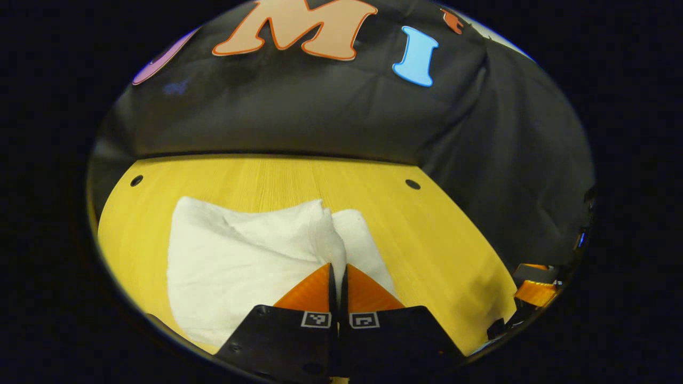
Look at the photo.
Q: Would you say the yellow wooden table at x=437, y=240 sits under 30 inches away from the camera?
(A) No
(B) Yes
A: (B)
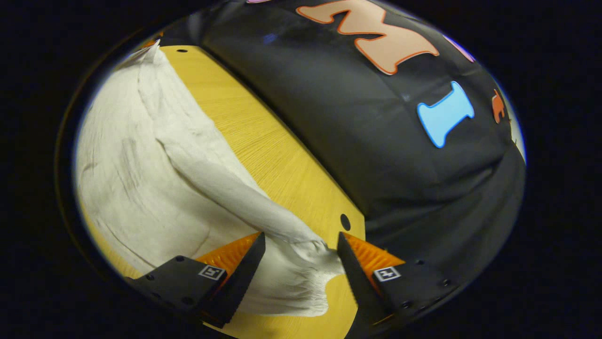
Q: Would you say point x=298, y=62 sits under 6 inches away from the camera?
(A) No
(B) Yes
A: (A)
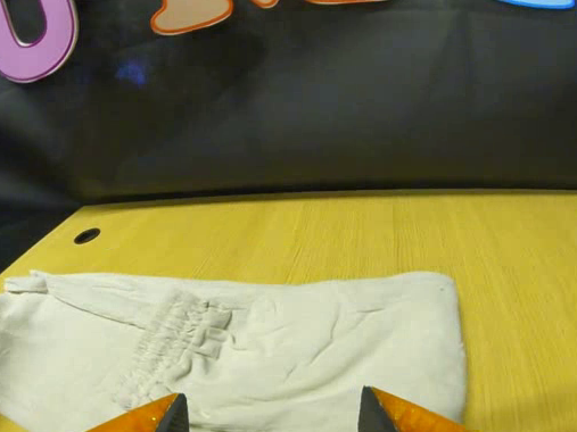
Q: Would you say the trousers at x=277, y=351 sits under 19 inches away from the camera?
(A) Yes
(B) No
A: (A)
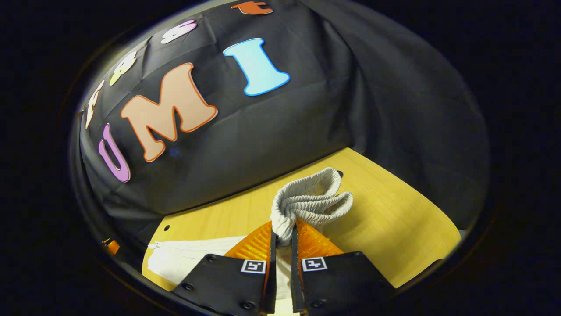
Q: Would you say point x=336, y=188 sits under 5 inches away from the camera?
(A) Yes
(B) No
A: (B)
